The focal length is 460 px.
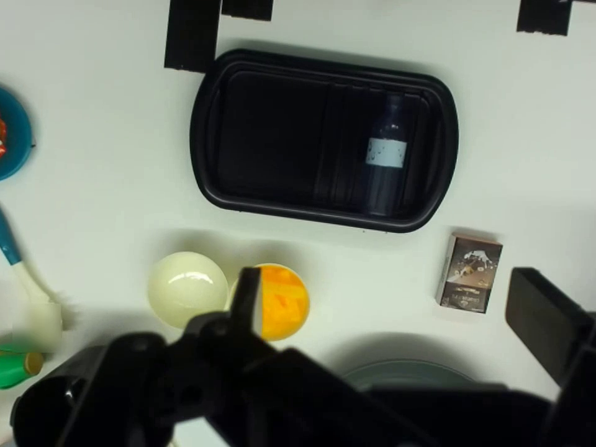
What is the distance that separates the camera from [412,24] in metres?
0.45

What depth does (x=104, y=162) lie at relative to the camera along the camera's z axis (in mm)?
480

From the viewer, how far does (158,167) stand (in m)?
0.48

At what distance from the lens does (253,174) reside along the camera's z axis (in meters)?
0.47

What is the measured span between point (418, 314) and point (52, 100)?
0.45 m

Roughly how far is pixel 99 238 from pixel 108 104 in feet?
0.47

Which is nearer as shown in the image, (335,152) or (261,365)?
(261,365)

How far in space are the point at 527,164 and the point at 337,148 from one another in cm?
19.6

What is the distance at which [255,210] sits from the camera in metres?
0.45

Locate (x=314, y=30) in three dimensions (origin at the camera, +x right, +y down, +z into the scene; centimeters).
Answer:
(1.6, -19.2, 45.3)

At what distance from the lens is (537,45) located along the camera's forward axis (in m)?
0.45

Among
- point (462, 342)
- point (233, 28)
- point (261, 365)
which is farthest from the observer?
point (462, 342)

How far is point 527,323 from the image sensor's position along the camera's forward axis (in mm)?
147

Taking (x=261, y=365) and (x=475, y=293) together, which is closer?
(x=261, y=365)

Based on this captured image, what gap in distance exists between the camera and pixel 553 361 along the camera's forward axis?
132 millimetres

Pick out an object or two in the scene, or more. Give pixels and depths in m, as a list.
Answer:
- white bowl (284,300): 0.469 m
- black tray (268,139): 0.467 m
- small box (470,274): 0.473 m
- spatula (20,267): 0.494 m
- empty cream-white bowl (187,288): 0.482 m

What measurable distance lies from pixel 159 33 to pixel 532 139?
39.2 cm

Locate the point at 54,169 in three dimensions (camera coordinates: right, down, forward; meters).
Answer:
(-0.259, -0.058, 0.483)
